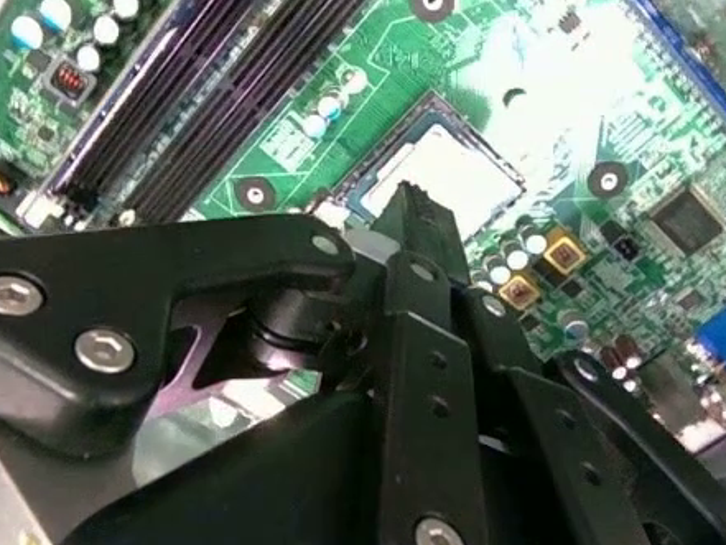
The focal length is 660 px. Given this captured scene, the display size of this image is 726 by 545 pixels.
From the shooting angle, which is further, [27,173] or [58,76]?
[27,173]

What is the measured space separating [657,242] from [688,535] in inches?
4.83

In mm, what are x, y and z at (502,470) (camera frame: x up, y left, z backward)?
(-27, -19, -90)

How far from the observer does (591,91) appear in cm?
18.1

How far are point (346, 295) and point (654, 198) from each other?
0.126 metres

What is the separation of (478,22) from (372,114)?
0.123 feet

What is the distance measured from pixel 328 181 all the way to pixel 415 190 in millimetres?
38

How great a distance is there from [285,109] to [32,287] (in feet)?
0.393

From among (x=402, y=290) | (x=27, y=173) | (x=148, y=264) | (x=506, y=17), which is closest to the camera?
(x=148, y=264)

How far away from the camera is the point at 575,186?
196 millimetres

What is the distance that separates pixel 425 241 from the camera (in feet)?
0.482

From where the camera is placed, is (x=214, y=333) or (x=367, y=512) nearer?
(x=367, y=512)

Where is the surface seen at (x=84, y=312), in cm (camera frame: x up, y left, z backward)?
(-0.5, 3.2, -7.6)

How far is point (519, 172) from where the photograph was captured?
0.193 m

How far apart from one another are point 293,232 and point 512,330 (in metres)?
0.047

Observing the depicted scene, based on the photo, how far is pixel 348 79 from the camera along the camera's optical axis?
0.589ft

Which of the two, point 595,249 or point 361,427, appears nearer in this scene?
point 361,427

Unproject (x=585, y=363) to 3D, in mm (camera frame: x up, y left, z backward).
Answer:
(-17, -43, -126)

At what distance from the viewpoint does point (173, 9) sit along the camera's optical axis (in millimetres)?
140

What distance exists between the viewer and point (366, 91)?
7.13 inches

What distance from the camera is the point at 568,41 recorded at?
0.571ft

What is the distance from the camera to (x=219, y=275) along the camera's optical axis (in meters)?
0.096

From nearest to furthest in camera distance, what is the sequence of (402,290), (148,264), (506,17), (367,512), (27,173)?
(367,512)
(148,264)
(402,290)
(506,17)
(27,173)
